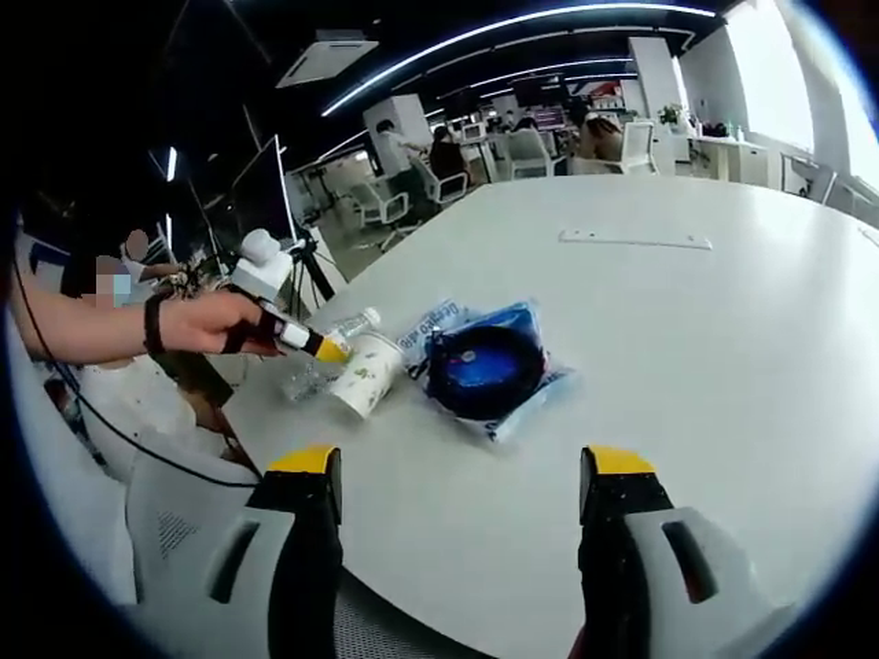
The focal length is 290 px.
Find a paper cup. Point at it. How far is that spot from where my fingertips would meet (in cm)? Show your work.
Where the fingertips would meet: pixel (477, 439), depth ~ 12.8 cm
Paper cup: pixel (371, 371), depth ~ 28.6 cm
Ahead = object depth - fingertip depth = 28.6 - 12.8 = 15.8 cm
Right of the fingertips ~ -9.5 cm
Down from the fingertips ~ -0.4 cm
Distance = sqrt(ahead**2 + right**2 + down**2) = sqrt(15.8**2 + (-9.5)**2 + (-0.4)**2) = 18.4 cm
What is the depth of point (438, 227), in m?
0.785
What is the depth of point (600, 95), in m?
3.781
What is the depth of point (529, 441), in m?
0.222
